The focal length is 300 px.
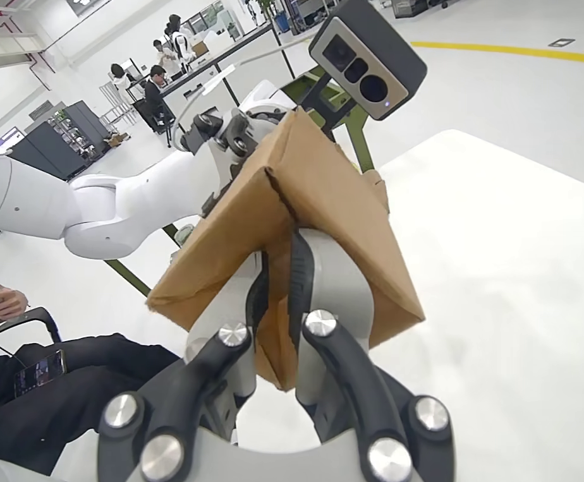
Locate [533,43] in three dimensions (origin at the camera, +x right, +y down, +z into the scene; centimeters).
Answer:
(173.0, -142.1, 214.1)

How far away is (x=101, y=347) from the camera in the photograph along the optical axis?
0.790 meters

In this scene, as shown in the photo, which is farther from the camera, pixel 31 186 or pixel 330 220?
pixel 31 186

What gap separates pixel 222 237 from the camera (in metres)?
0.118

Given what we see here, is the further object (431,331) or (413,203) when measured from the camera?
(413,203)

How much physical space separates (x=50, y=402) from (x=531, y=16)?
3.862 meters

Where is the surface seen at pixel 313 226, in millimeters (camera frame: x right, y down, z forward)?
(7, -5, 115)

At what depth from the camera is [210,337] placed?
0.082 metres

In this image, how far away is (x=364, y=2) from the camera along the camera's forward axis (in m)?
0.179

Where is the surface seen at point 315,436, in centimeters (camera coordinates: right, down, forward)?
(2.6, 24.1, 36.1)

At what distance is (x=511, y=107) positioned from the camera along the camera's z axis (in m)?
1.754

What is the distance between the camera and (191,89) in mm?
1552

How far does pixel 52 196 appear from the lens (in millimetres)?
374

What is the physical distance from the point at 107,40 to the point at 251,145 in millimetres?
7018

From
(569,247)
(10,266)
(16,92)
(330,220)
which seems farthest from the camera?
(16,92)

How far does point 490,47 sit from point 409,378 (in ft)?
9.947

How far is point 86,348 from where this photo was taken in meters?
0.783

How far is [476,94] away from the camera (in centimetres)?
202.0

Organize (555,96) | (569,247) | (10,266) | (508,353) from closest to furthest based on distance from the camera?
(508,353) < (569,247) < (555,96) < (10,266)

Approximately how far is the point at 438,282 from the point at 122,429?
0.434 metres

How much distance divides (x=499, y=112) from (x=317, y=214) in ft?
7.134

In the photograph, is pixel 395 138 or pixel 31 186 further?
pixel 395 138

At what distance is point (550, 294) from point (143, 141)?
514.6 cm
